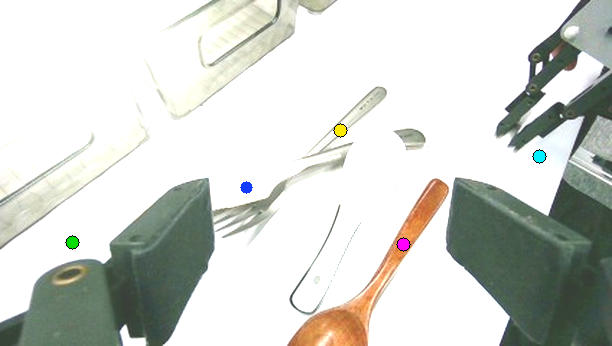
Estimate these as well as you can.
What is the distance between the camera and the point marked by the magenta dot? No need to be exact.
20 centimetres

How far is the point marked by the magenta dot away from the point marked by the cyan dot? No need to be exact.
16 centimetres

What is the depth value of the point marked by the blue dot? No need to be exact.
20 centimetres

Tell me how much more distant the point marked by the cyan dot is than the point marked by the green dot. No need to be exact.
7 centimetres

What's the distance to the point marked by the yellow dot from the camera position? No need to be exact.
25 centimetres

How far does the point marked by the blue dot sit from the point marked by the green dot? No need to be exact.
11 centimetres

